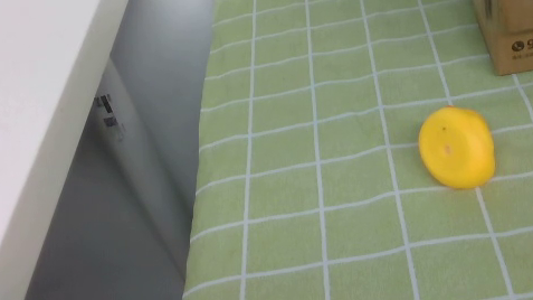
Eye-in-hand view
The real width of the yellow duck is roughly 4.8 centimetres.
The yellow duck appears at a camera distance of 41.0 centimetres.
